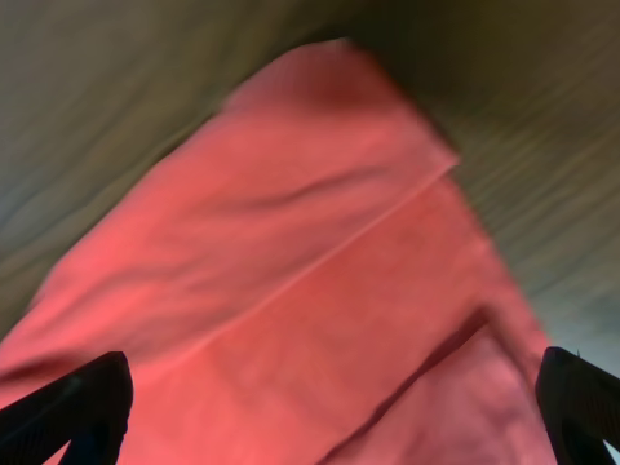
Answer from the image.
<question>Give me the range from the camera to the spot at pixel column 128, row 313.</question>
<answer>~27.3 cm</answer>
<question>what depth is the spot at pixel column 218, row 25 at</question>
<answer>~23.4 cm</answer>
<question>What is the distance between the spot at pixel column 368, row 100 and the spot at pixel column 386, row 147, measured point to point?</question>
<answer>~2.6 cm</answer>
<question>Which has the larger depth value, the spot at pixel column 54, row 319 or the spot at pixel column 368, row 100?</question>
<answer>the spot at pixel column 54, row 319</answer>
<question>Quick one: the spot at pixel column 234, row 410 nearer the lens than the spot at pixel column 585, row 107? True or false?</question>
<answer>false</answer>
